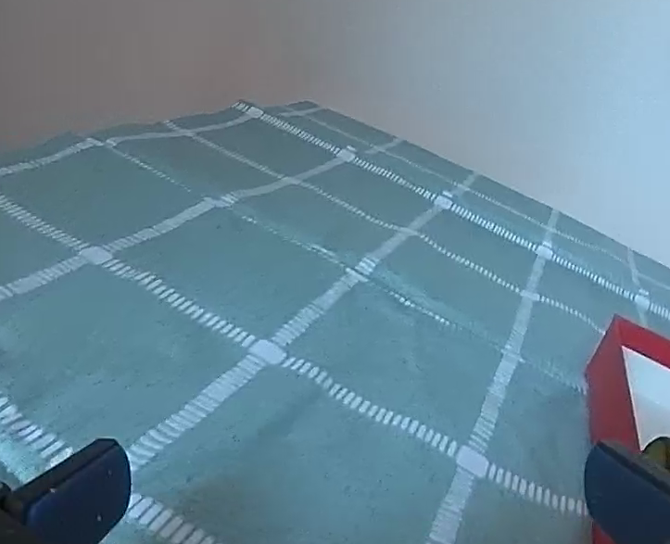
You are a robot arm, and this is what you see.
Range to the surface at x=221, y=335? Round it.
Answer: approximately 27 cm
Q: distance between the surface at x=299, y=386 and the tray at x=610, y=396? Round it.
Answer: approximately 14 cm
In terms of depth, which comes first from the camera: the surface at x=286, y=425 or the tray at x=610, y=396?
Answer: the surface at x=286, y=425
Can you tell how far the surface at x=274, y=162 is from the camera? Round it.
Answer: approximately 49 cm
Give the depth of the surface at x=72, y=11 relative to the camera. Round it.
Answer: approximately 85 cm
Is the surface at x=278, y=216 less than 20 cm out from the lens?
Answer: no
Give me the range from the camera to the surface at x=299, y=386. Round it.
Answer: approximately 26 cm
